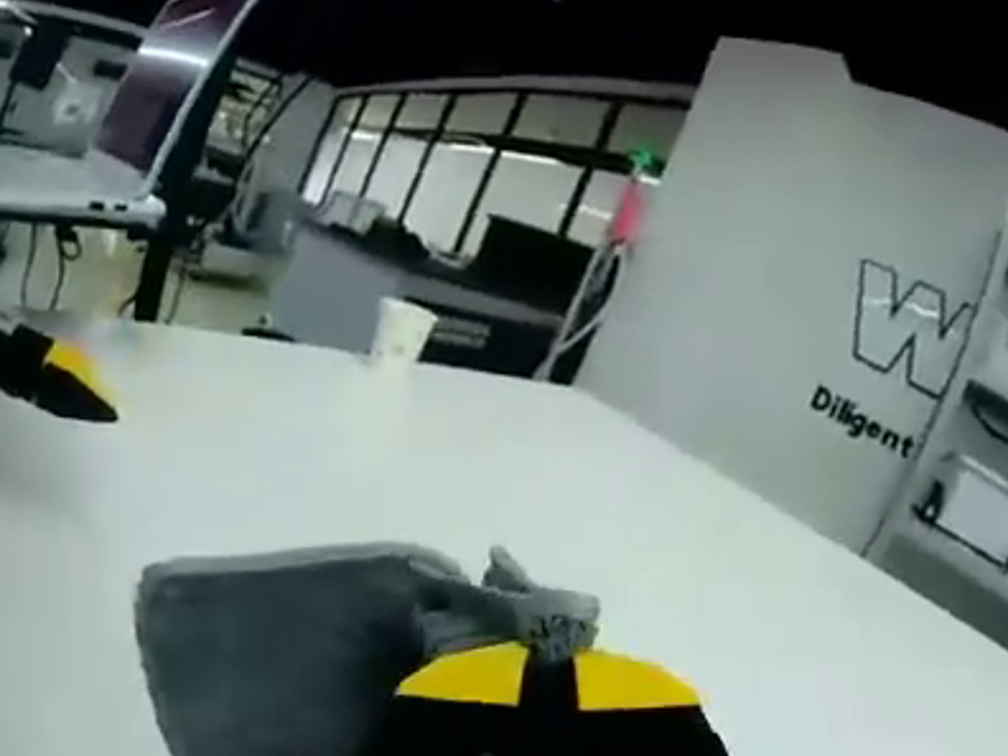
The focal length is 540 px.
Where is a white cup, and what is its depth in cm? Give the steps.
Position in the image: (403, 324)
Opposite edges: (397, 368), (409, 303)
Size in the image = √((409 - 397)² + (368 - 303)²) = 66 px
Real size ≈ 7.9 cm
Depth = focal length · real size / size in the image = 540 · 7.9 / 66 = 64.6 cm
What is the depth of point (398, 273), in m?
2.060
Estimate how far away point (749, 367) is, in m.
2.404
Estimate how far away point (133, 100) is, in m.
0.402
